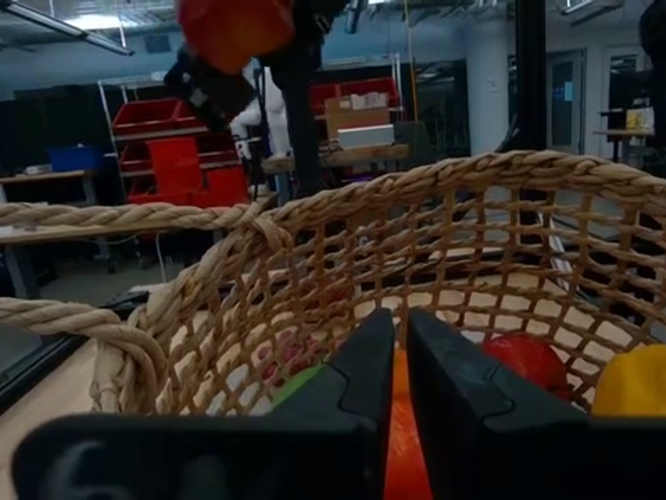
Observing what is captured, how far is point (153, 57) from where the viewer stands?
479.0cm

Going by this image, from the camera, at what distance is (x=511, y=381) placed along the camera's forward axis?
0.068 m

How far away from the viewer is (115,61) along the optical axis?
4.770 metres

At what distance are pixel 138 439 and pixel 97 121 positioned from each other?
16.757ft

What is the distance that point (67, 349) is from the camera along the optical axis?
509mm

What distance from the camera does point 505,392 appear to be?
0.210 ft

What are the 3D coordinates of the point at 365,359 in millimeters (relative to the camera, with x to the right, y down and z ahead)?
(6, 19, 76)

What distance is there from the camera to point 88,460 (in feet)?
0.118

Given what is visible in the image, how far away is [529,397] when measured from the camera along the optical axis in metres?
0.063

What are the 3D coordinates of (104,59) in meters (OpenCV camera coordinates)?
(-2.329, -1.956, 4.769)

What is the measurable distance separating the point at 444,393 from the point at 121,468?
0.175 ft

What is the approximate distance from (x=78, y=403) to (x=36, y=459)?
0.440 m

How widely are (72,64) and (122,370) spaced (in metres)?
5.654

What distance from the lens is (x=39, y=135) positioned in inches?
177.03

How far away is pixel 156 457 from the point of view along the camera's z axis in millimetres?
34

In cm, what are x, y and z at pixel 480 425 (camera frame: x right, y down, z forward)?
(2.0, 2.4, 6.0)
